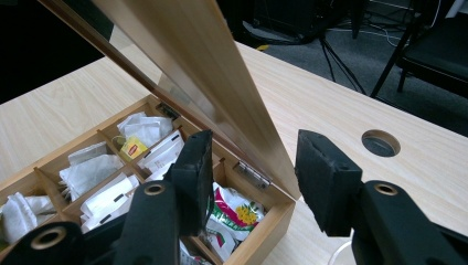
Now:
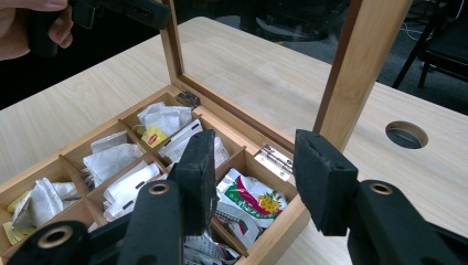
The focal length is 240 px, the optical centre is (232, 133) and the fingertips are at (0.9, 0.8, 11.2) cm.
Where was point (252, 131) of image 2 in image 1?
[230, 143]
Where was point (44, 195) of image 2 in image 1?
[16, 211]
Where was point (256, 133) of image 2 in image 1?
[235, 144]
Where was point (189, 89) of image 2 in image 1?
[170, 99]
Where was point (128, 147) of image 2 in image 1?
[107, 158]
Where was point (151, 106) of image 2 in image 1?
[132, 116]
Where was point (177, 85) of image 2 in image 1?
[158, 94]
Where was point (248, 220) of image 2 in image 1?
[225, 232]
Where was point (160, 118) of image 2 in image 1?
[140, 129]
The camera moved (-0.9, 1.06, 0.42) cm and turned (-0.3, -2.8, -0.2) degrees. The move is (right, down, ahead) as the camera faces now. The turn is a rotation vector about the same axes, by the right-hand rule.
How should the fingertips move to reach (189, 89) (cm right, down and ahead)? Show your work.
Match in image 1: (170, 99)
Lens distortion: small, but there's too little parallax to triangulate reliably
Depth ≈ 29.3 cm
Right of the camera = (x - centre x) · depth / focal length = (189 - 232) · 29.3 / 240 = -5.2 cm
Down from the camera = (y - centre y) · depth / focal length = (89 - 133) · 29.3 / 240 = -5.4 cm
Offset = (right, down, depth) - fingertips = (-5.2, -5.4, 29.3) - (0.9, 0.8, 11.2) = (-6.1, -6.2, 18.1) cm
Would the fingertips close on that exact spot? no
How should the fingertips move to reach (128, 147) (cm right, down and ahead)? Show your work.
Match in image 1: (107, 158)
Lens distortion: small
Without the rotation = (107, 158) rotated by (0.3, 2.8, 0.2) degrees = (122, 156)
Shift in y = 156 - 147 = 9 px, too small to triangulate
Depth ≈ 26.9 cm
Right of the camera = (x - centre x) · depth / focal length = (128 - 232) · 26.9 / 240 = -11.7 cm
Down from the camera = (y - centre y) · depth / focal length = (147 - 133) · 26.9 / 240 = 1.6 cm
Offset = (right, down, depth) - fingertips = (-11.7, 1.6, 26.9) - (0.9, 0.8, 11.2) = (-12.6, 0.8, 15.7) cm
Would the fingertips close on that exact spot? no
